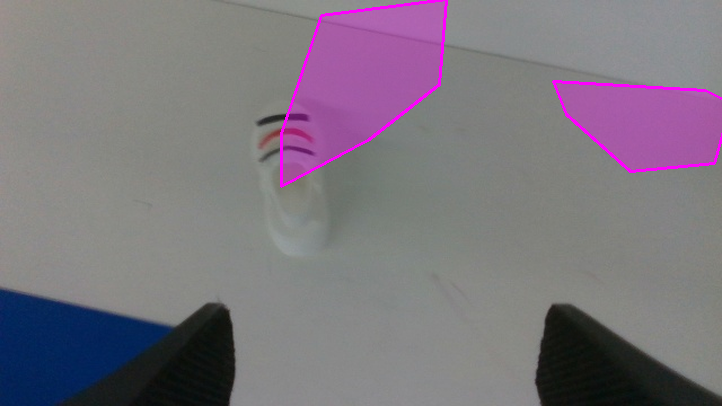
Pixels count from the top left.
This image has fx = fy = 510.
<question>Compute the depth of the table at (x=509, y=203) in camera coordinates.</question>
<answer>Roughly 41.5 cm.</answer>
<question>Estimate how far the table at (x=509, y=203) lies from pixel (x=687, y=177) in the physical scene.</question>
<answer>Roughly 15.4 cm.</answer>
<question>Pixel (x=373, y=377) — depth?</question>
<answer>Roughly 35.9 cm.</answer>
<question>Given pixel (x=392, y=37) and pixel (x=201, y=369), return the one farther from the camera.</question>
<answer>Pixel (x=392, y=37).</answer>
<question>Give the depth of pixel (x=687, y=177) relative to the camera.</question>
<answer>Roughly 42.8 cm.</answer>
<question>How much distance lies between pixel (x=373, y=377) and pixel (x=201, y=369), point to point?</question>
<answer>Roughly 28.0 cm.</answer>
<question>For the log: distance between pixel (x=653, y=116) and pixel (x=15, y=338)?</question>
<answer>Roughly 53.8 cm.</answer>
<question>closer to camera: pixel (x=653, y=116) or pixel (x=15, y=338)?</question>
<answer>Pixel (x=15, y=338).</answer>
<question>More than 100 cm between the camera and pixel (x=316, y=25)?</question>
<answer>Nope.</answer>
